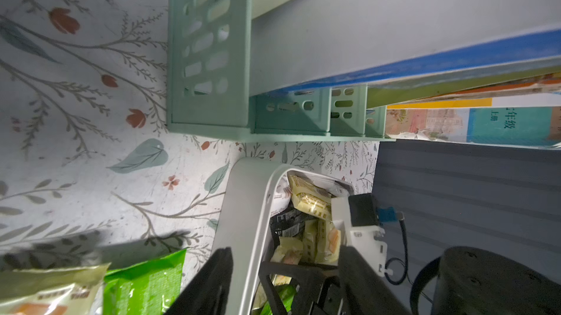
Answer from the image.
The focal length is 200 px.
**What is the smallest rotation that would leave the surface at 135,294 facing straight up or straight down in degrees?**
6

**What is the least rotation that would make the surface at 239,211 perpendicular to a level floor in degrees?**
1

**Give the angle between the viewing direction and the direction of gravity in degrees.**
49

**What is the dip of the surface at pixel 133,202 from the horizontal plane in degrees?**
0

